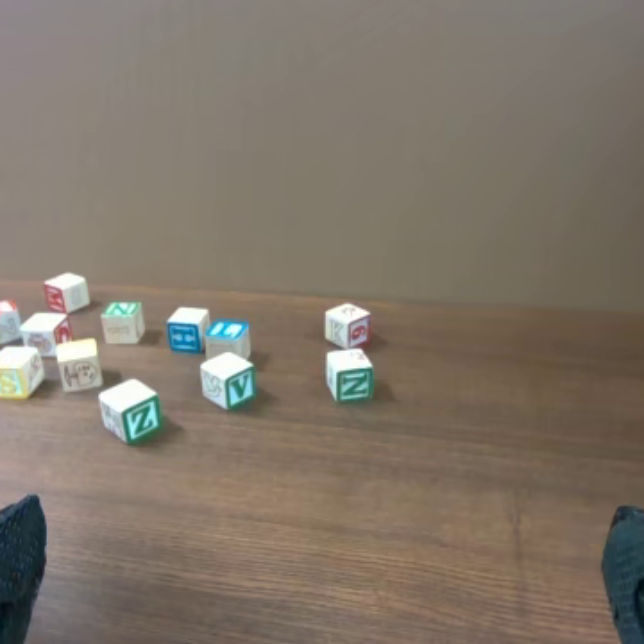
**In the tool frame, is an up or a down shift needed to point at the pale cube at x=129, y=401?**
down

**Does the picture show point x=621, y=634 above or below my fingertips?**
below

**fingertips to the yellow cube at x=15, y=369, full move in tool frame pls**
left by 0.244 m, then down by 0.150 m, then forward by 0.320 m

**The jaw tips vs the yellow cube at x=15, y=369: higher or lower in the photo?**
lower

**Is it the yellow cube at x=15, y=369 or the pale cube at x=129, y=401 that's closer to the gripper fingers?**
pale cube

